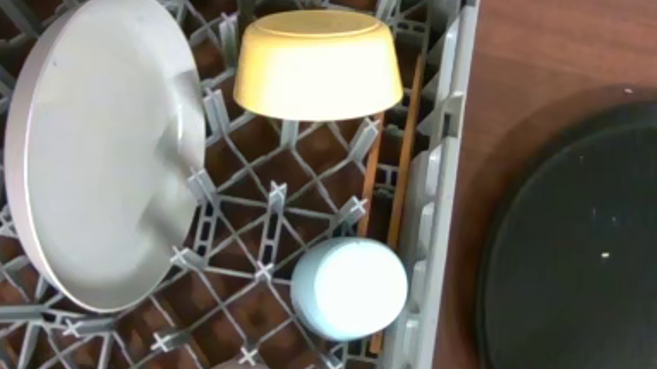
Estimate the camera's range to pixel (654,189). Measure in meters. About 0.482 meters from the camera.
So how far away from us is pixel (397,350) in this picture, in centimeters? Roughly 37.5 centimeters.
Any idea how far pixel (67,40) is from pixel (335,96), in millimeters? The distance is about 152 millimeters.
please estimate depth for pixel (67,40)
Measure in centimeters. Its depth is about 29.3 centimeters.
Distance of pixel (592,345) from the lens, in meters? Its depth is about 0.447 meters.
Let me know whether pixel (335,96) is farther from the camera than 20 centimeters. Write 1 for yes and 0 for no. 1
